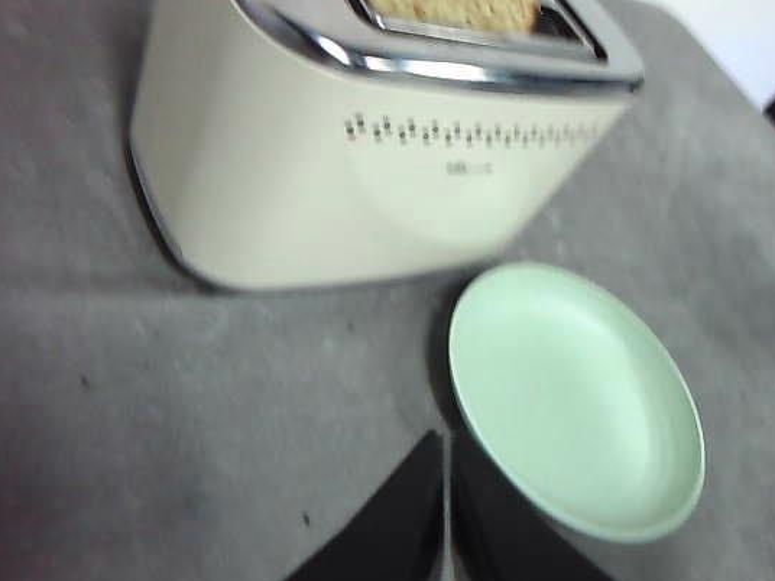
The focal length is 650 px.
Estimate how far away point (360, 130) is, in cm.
28.9
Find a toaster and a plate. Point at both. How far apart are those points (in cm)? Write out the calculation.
Toaster: at (366, 159), depth ≈ 30.6 cm
Plate: at (574, 398), depth ≈ 46.4 cm
Offset across the image ≈ 18.8 cm
Depth offset = 46.4 - 30.6 = 15.8 cm
Distance = √(offset across the image² + depth offset²) = √(18.8² + 15.8²) = 24.6 cm
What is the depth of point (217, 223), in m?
0.329
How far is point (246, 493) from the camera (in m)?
0.323
